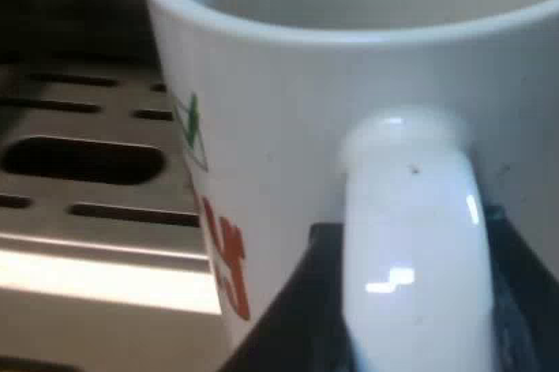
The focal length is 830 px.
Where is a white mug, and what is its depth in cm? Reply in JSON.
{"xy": [370, 6], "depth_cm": 18.1}
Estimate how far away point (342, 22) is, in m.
0.180
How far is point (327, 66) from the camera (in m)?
0.113
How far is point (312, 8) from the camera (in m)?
0.177
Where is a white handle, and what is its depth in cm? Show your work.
Location: (419, 285)
Edges: (344, 257), (488, 254)
Size in the image = √((488 − 344)² + (257 − 254)²) = 144 px
Actual size ≈ 1.6 cm
Depth = focal length × actual size / size in the image = 830 × 1.6 / 144 = 9.2 cm
